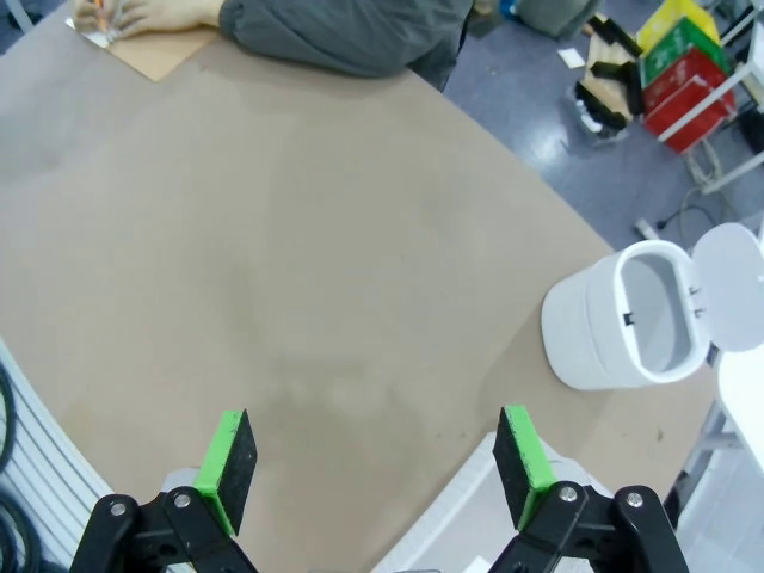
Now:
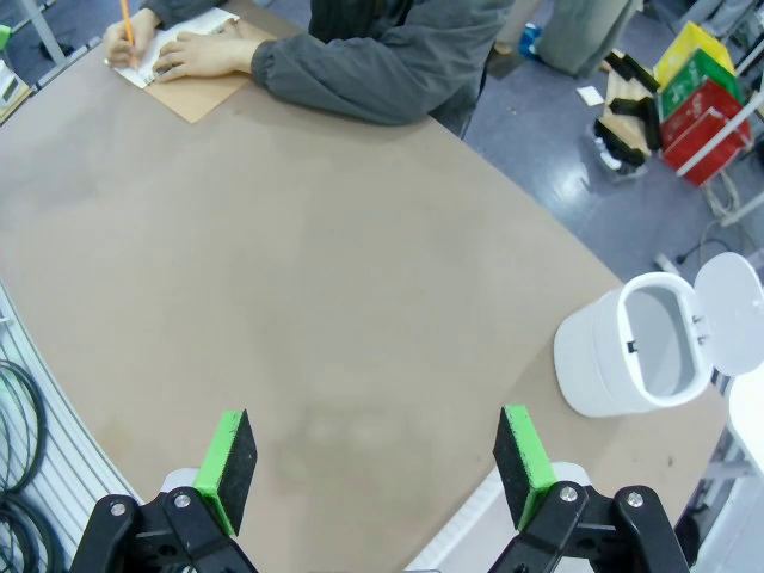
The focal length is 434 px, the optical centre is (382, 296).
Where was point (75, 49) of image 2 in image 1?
[43, 16]
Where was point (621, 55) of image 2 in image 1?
[604, 19]
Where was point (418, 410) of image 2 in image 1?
[399, 383]
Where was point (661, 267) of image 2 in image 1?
[642, 233]
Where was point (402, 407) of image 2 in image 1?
[383, 381]
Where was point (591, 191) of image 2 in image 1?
[571, 154]
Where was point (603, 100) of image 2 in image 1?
[584, 63]
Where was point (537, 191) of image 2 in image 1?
[517, 152]
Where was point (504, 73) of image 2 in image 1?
[483, 33]
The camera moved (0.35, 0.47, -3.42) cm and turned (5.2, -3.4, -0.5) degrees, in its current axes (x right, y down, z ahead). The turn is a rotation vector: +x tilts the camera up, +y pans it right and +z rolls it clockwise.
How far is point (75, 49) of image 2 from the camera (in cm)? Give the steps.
In image 1: (43, 16)
Lens distortion: too large to triangulate
Estimated depth ≈ 161.3 cm
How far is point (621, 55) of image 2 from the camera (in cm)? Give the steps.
In image 1: (604, 19)
Lens distortion: too large to triangulate
Estimated depth ≈ 193.4 cm
